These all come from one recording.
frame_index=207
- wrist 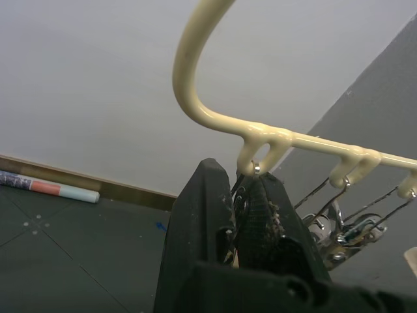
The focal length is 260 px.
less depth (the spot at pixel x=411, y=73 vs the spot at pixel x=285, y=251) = the spot at pixel x=285, y=251
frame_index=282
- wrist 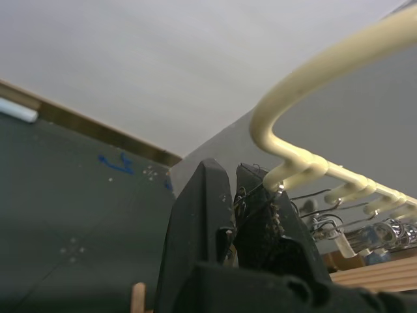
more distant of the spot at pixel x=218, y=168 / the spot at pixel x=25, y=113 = the spot at pixel x=25, y=113
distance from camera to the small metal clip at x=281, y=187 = 0.08 m
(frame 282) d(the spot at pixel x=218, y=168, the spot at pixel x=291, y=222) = 0.03 m
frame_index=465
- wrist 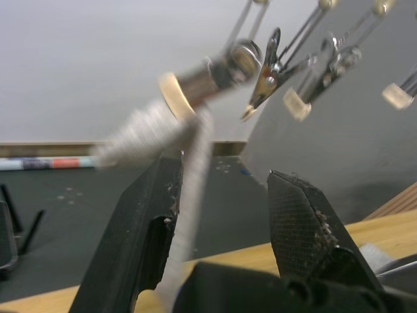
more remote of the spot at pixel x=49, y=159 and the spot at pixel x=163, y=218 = the spot at pixel x=49, y=159
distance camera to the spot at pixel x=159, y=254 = 0.06 m
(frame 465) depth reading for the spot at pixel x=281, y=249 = 0.08 m
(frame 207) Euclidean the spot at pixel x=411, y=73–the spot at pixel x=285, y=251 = 0.92 m
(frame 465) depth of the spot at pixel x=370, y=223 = 0.35 m
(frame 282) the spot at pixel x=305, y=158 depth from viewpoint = 0.07 m
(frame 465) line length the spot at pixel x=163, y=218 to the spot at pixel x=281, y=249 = 0.04 m
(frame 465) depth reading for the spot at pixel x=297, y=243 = 0.07 m
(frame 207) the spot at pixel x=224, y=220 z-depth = 0.06 m
